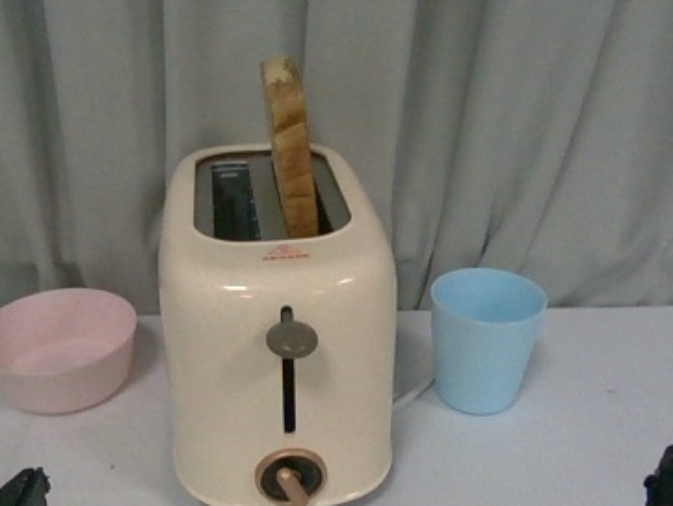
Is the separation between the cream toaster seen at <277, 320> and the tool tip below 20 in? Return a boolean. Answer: True
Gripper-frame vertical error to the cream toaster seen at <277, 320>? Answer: 4.8 in down
